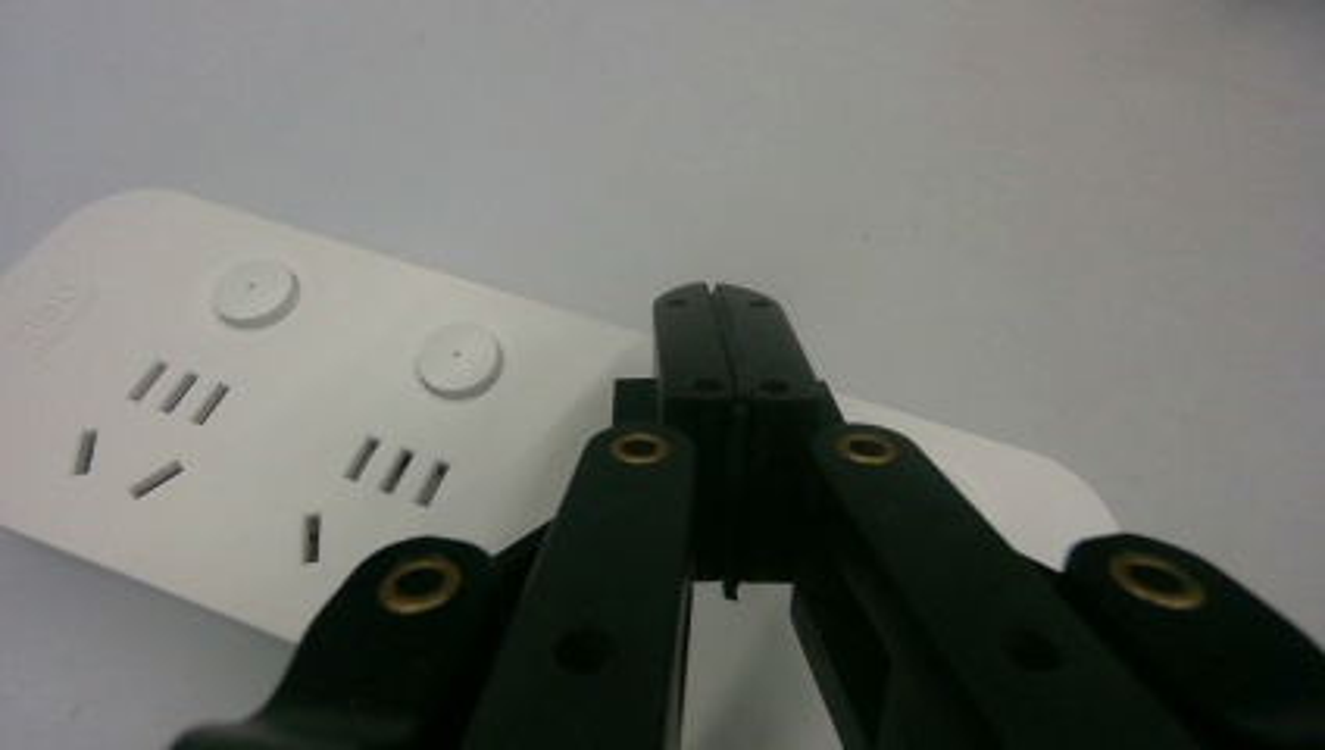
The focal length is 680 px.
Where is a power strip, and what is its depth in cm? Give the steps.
Pixel: (289, 401)
Edge pixels: (237, 616), (348, 249)
Span in the image = √((348 − 237)² + (616 − 249)²) = 383 px
Physical span ≈ 6.8 cm
Distance = focal length × physical span ÷ span in the image = 680 × 6.8 ÷ 383 = 12.1 cm
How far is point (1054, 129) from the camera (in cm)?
20.2
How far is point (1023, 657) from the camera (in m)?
0.052
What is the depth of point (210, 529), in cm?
10.3
